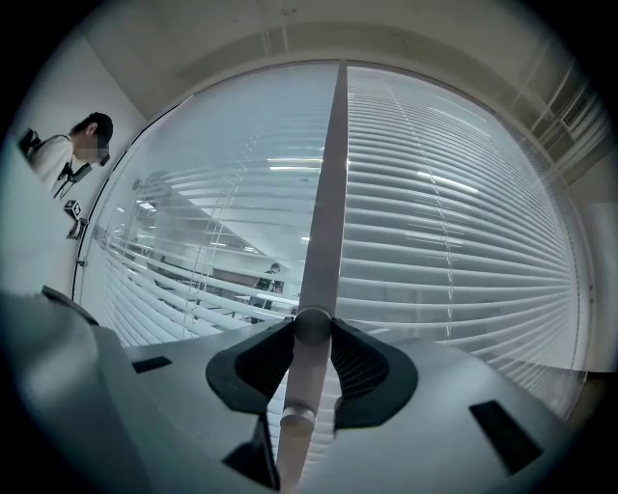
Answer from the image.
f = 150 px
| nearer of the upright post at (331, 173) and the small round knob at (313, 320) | the small round knob |
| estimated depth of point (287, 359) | 0.098 m |
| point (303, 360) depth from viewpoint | 0.104 m |
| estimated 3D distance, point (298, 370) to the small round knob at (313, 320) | 0.050 m |
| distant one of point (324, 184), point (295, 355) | point (324, 184) |
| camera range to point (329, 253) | 0.135 m |
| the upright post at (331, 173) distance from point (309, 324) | 0.163 m |
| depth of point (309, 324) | 0.107 m |
